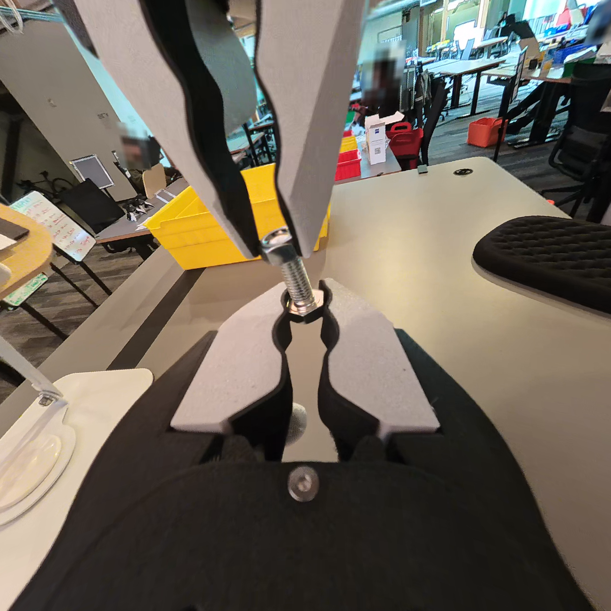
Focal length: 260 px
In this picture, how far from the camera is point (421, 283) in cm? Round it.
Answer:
32 centimetres
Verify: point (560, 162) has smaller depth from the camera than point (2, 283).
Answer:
no
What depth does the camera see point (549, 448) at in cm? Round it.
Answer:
18 centimetres
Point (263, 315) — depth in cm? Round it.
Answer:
10 centimetres
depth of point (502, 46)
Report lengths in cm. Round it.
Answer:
489 centimetres
